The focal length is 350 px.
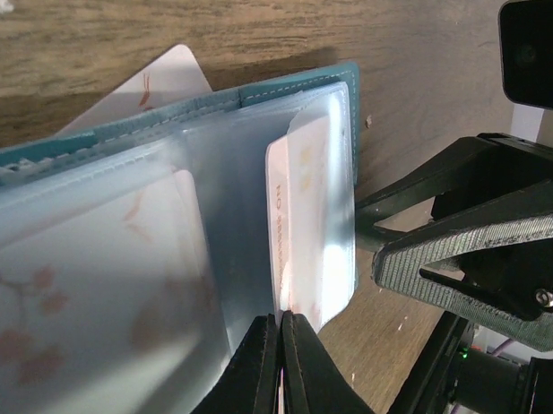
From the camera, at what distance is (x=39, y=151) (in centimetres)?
6.4

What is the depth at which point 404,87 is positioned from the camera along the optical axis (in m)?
0.188

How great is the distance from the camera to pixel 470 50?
275 mm

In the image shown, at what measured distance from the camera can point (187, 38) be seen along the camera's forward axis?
0.279 feet

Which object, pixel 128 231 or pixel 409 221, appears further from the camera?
pixel 409 221

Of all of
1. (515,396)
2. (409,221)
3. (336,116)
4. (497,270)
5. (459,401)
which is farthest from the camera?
(459,401)

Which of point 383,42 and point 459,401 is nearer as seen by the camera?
point 383,42

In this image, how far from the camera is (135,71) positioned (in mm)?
77

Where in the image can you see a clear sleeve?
[229,213]

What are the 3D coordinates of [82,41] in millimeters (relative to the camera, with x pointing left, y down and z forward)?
(38, -32, 68)

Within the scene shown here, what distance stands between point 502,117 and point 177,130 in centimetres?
46.5

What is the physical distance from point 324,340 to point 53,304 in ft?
0.418

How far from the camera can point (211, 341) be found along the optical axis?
0.320 ft

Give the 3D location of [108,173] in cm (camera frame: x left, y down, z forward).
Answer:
(3.4, -0.7, 7.1)

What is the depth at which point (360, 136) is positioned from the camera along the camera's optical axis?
0.159 meters

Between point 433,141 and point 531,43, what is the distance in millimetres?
107

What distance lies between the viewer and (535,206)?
11.4 centimetres

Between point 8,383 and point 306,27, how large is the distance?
12.2 cm
